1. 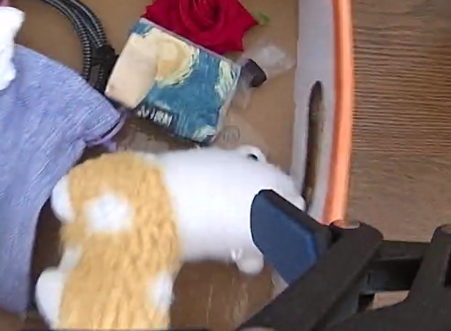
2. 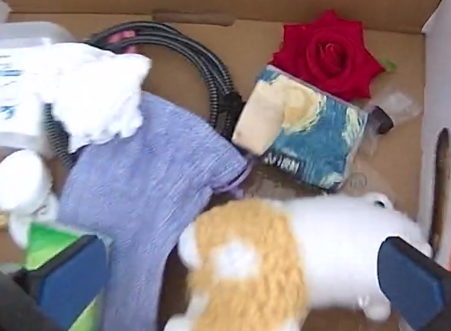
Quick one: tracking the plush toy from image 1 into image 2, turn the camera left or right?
right
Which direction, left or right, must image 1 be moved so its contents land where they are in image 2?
right
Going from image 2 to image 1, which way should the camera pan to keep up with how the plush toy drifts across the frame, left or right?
left
